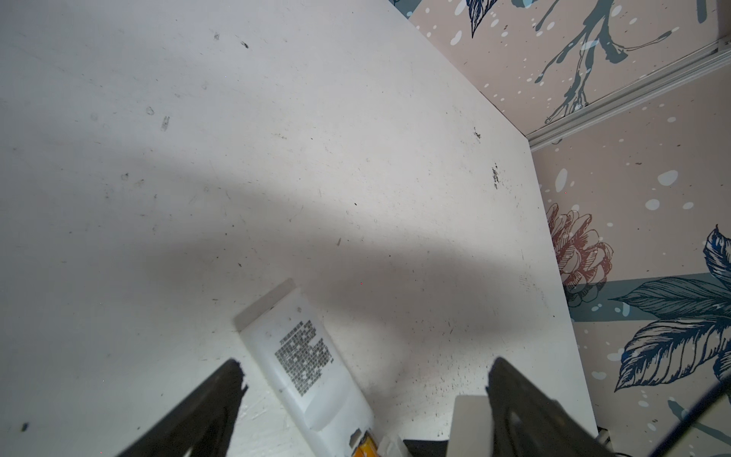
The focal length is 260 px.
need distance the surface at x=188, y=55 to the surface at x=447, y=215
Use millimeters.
Roughly 341 millimeters in a straight line.

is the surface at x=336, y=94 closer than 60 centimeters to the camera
Yes.

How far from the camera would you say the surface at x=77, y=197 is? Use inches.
About 5.7 inches.

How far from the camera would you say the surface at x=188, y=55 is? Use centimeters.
Maybe 20.3 centimeters.

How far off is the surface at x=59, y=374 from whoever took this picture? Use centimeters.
12.5 centimeters from the camera.

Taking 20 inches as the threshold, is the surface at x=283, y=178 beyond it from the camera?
No.

